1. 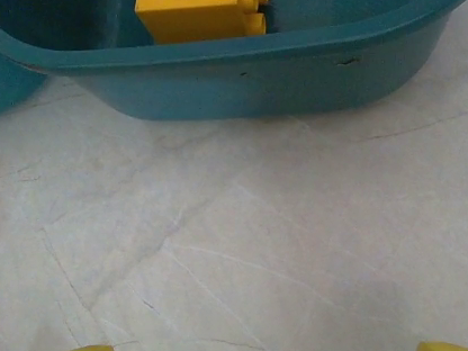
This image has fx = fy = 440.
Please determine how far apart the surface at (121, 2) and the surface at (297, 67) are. ~11.8 centimetres
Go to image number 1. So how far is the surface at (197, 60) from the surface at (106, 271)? ~10.1 centimetres
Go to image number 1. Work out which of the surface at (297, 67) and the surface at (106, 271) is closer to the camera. the surface at (297, 67)
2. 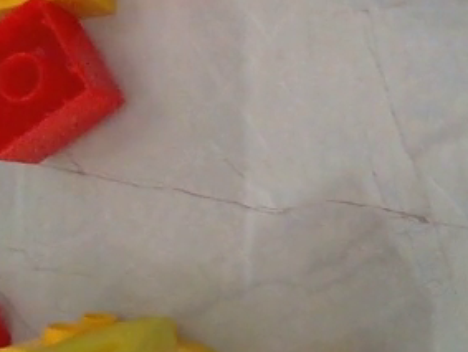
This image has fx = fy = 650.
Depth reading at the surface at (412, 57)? ~16.7 centimetres
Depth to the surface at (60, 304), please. ~19.1 centimetres
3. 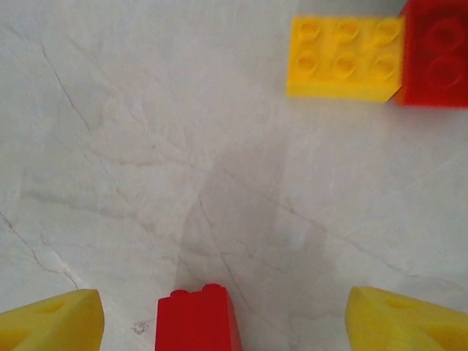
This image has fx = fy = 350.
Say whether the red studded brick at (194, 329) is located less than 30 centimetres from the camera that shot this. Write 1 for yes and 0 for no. 1
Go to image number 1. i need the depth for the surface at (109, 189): ~18.7 centimetres
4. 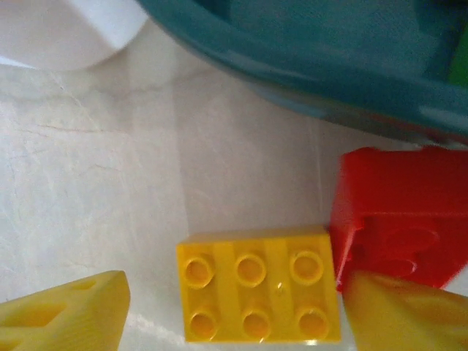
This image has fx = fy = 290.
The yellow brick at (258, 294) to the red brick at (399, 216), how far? ~4.6 centimetres
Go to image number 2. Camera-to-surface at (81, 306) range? ~19.0 centimetres
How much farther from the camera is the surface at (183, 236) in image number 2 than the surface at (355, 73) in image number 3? 3.1 centimetres
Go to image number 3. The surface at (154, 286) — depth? ~16.9 centimetres
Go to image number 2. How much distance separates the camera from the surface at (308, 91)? ~17.4 centimetres
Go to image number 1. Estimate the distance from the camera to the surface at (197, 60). ~11.3 centimetres
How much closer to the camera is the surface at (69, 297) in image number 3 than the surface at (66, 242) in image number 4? 3.8 centimetres
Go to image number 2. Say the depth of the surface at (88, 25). ~19.4 centimetres
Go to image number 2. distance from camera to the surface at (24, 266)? ~19.5 centimetres
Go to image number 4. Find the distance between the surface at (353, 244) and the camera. ~8.1 centimetres
